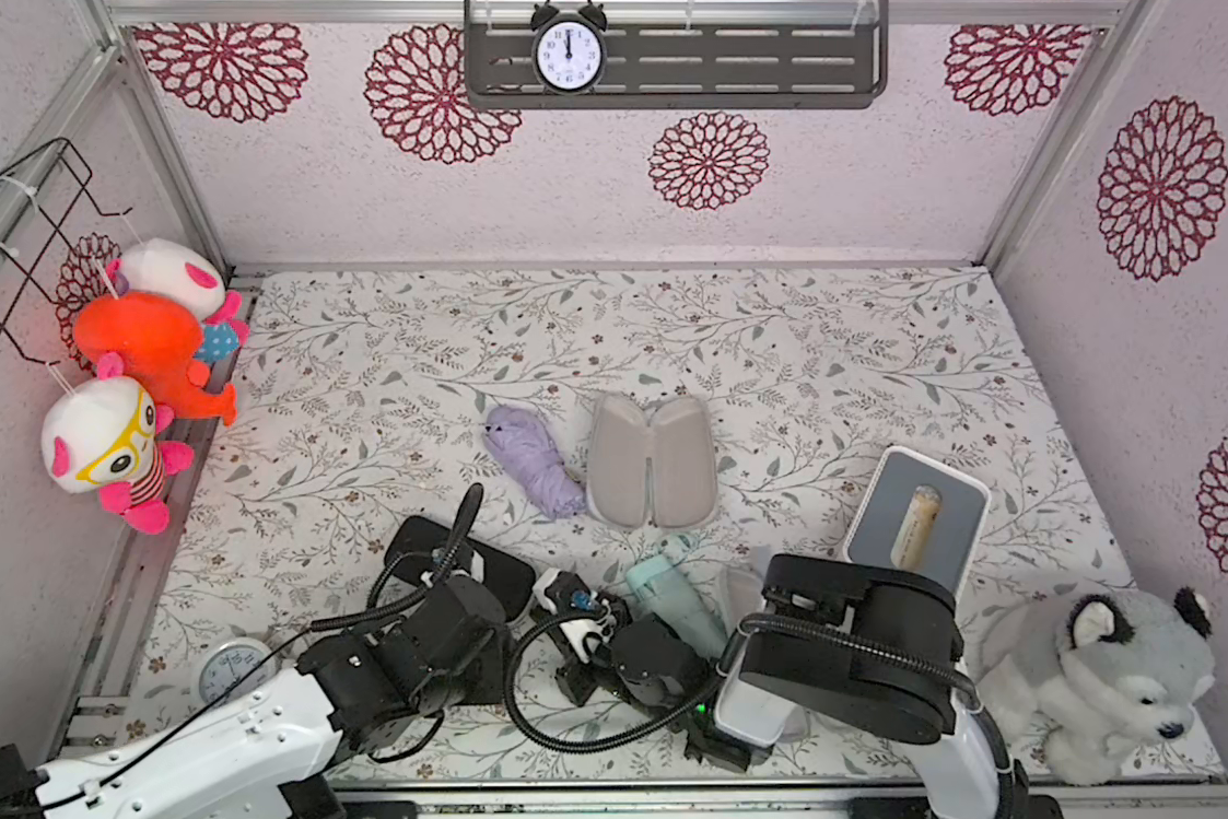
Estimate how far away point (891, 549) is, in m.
0.90
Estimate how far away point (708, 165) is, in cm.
115.8
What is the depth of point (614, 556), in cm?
94.7
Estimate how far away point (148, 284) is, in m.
0.96
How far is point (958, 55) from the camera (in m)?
1.02
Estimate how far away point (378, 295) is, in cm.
121.3
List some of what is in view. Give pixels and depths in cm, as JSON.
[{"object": "black alarm clock", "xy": [569, 56], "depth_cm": 92.1}, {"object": "grey husky plush", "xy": [1040, 664], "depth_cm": 77.3}, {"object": "white plush with yellow glasses", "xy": [100, 433], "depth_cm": 81.3}, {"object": "beige roll in tray", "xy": [920, 521], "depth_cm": 94.7}, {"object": "orange plush whale", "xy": [136, 332], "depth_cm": 91.1}, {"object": "white pink plush doll", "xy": [171, 272], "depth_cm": 96.3}]
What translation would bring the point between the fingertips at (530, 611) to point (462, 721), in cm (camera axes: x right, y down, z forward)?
-6.7, 9.2, -6.1
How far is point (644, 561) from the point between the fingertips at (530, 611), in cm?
14.0
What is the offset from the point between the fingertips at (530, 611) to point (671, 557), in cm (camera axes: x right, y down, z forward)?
16.0, -4.8, 4.5
